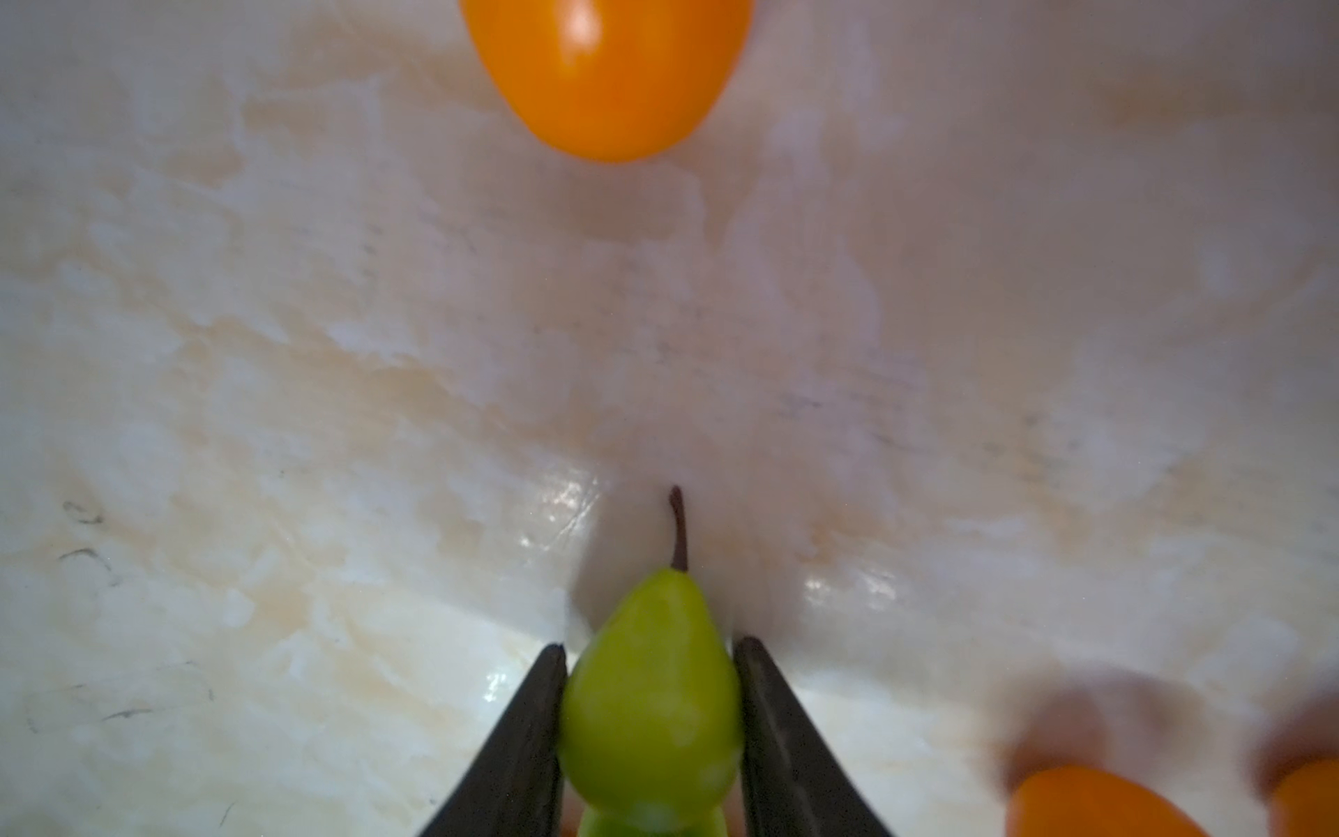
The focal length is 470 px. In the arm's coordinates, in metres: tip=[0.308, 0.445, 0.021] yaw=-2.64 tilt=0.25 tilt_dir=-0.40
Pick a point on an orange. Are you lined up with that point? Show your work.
Orange: pixel (1067, 800)
Going straight down, the gripper lands at: (647, 667)
Gap right in the picture ≈ 0.077 m
Gap up in the picture ≈ -0.014 m
Picture right, in the arm's axes = (cos(yaw), sin(yaw)) = (cos(-2.64), sin(-2.64)) = (-0.877, -0.481)
Picture up, in the arm's axes = (-sin(yaw), cos(yaw)) = (0.481, -0.877)
Move = gap right × picture right + gap up × picture up = 0.077 × (-0.877, -0.481) + (-0.014) × (0.481, -0.877) = (-0.074, -0.025) m
New position = tip + move = (0.308, 0.445) + (-0.074, -0.025) = (0.234, 0.420) m
Length of the move = √((-0.074)² + (-0.025)²) = 0.078 m
Lined up (within 0.02 m)? 0.078 ≥ 0.02, so no
